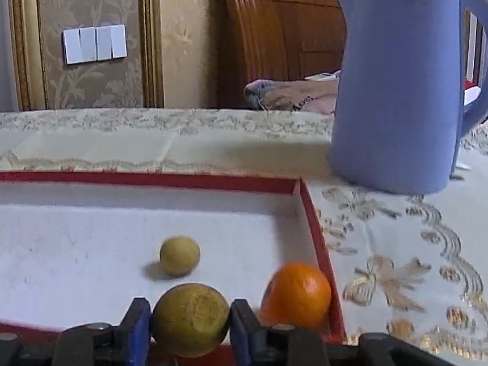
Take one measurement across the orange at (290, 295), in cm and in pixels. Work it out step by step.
Actual size ≈ 3.7 cm
Edges: (265, 290), (331, 304)
Size in the image = √((331 − 265)² + (304 − 290)²) = 67 px
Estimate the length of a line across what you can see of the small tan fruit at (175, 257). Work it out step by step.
Actual size ≈ 2.9 cm
Edges: (158, 257), (200, 257)
Size in the image = 200 − 158 = 42 px
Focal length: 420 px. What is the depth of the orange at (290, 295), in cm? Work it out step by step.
Depth = focal length × actual size ÷ size in the image = 420 × 3.7 ÷ 67 = 23.2 cm
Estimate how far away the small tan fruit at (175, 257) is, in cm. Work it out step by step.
Depth = focal length × actual size ÷ size in the image = 420 × 2.9 ÷ 42 = 29.0 cm
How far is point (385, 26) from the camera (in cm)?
36.7
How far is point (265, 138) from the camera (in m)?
0.567
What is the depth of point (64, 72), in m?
1.026
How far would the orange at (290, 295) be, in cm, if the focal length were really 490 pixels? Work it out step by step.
Depth = focal length × actual size ÷ size in the image = 490 × 3.7 ÷ 67 = 27.1 cm
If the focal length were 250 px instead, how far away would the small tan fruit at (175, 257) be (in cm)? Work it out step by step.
Depth = focal length × actual size ÷ size in the image = 250 × 2.9 ÷ 42 = 17.3 cm
